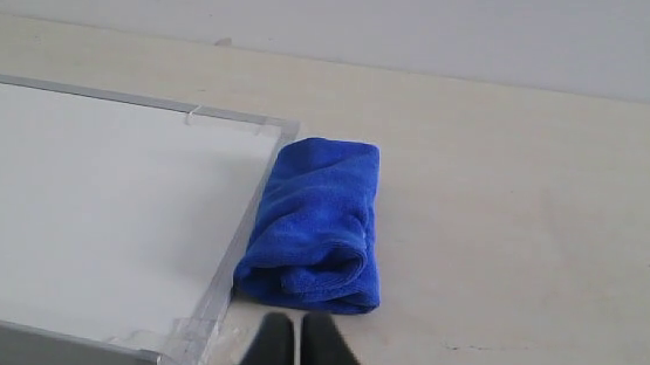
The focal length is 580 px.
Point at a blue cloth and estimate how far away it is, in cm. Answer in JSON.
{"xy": [308, 260], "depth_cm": 34.0}
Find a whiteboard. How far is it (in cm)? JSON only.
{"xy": [91, 221], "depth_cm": 40.5}
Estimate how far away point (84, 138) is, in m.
0.491
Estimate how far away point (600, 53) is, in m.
0.599
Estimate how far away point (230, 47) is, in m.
0.671
